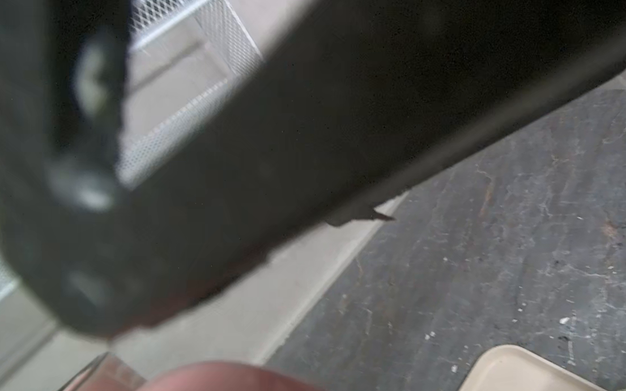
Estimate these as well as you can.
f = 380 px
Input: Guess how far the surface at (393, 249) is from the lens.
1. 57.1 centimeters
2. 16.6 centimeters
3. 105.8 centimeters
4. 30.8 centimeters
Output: 1
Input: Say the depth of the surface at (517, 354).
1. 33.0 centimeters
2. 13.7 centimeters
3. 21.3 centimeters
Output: 1
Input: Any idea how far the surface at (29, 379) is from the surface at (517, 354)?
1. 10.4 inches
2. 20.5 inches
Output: 2
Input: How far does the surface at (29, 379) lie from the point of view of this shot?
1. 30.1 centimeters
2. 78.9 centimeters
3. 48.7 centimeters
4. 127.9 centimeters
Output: 3
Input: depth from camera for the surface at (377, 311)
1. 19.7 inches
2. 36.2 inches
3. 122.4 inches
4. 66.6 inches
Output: 1
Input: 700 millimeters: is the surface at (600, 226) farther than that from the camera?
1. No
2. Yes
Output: 1
